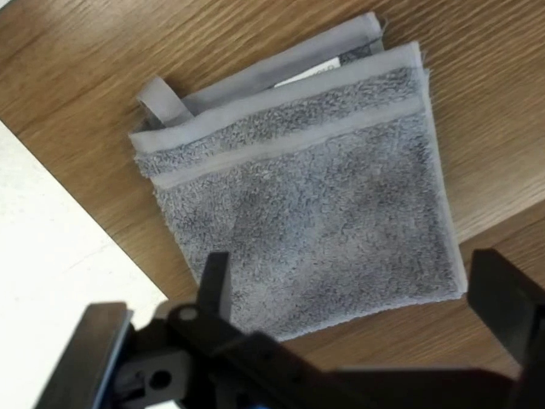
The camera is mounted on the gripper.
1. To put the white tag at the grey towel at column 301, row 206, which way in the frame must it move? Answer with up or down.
Down
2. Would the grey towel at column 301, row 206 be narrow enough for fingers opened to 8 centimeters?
No
